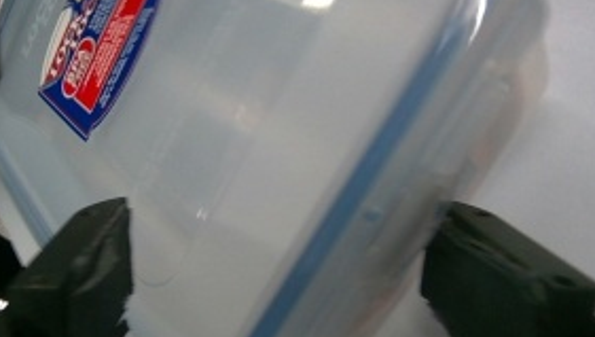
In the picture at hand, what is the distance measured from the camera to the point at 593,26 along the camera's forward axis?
0.485 ft

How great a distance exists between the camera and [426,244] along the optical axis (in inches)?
3.78

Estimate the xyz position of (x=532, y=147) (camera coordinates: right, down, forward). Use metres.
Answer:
(0.067, -0.006, 0.143)

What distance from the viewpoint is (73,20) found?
0.787 feet

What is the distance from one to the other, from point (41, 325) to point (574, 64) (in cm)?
15.3

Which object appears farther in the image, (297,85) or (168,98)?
(168,98)

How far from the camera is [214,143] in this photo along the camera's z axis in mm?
176

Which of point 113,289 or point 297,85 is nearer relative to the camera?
point 113,289

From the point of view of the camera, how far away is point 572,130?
14.0cm

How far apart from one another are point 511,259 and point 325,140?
0.09 metres

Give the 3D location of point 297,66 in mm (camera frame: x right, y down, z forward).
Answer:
(-1, -36, 169)

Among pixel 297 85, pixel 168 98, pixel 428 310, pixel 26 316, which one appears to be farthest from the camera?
pixel 168 98

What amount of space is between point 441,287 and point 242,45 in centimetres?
12.6

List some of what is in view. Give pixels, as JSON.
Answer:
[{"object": "container", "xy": [267, 149]}]

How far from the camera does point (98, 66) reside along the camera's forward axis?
0.22 m

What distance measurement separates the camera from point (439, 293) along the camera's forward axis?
3.58 inches

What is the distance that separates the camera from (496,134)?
0.465 feet

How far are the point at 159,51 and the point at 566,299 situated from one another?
18.4 centimetres
